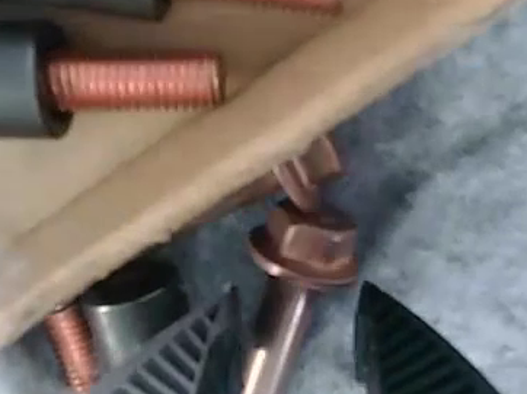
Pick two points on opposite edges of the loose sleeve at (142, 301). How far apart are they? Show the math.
Actual span ≈ 1.9 cm
Endpoints: (94, 332), (179, 279)
Span in pixels = √((179 - 94)² + (332 - 279)²) = 100 px
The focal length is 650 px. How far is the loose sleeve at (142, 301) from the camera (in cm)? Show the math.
Distance from the camera = focal length · actual span / span in pixels = 650 · 1.9 / 100 = 12.3 cm
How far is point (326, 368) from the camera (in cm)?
14.3
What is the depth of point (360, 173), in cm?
13.0
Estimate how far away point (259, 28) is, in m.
0.124
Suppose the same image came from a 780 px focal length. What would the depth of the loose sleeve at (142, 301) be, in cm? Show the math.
Distance from the camera = focal length · actual span / span in pixels = 780 · 1.9 / 100 = 14.8 cm
